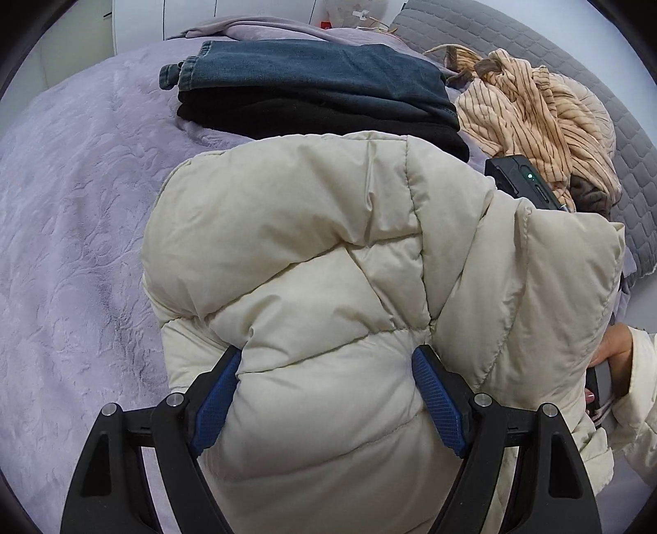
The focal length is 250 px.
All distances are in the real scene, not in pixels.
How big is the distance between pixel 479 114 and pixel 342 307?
23.31 inches

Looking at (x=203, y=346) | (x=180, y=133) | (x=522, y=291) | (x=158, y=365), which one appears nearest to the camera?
(x=522, y=291)

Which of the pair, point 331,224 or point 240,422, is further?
point 331,224

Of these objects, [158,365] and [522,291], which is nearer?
[522,291]

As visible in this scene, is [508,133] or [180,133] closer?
[180,133]

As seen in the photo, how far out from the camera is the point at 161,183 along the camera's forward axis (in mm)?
214

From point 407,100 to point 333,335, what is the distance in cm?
38.6

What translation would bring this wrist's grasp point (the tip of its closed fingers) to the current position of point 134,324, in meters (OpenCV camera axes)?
(-0.147, -0.001, 0.014)

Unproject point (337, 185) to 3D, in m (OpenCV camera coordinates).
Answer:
(0.003, -0.038, 0.100)

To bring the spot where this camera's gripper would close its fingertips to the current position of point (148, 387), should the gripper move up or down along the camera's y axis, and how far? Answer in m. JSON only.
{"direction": "down", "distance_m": 0.039}

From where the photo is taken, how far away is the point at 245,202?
0.096 m

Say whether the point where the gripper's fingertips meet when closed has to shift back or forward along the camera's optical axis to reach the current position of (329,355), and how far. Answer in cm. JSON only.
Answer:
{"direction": "back", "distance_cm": 3.5}

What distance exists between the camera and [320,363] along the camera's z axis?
0.302ft

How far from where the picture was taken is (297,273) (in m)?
0.104

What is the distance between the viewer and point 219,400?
78 mm

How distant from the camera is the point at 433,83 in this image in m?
0.323

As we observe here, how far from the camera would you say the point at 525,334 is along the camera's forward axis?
7.6 cm

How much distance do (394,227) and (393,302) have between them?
3.2 cm

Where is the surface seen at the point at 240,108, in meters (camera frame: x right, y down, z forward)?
(-0.111, -0.209, 0.246)

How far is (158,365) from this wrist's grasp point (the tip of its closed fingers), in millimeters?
121

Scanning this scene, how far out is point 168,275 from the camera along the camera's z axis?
0.098 metres

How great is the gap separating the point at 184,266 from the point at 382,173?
0.094 metres

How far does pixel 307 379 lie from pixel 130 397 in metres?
0.141

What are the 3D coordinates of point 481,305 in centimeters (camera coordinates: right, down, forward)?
(6.2, 1.1, 9.1)

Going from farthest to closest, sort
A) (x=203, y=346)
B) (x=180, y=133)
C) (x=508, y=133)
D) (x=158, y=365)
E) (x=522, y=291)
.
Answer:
1. (x=508, y=133)
2. (x=180, y=133)
3. (x=158, y=365)
4. (x=203, y=346)
5. (x=522, y=291)

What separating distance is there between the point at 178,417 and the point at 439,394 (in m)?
0.092

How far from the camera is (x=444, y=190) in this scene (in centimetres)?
9.7
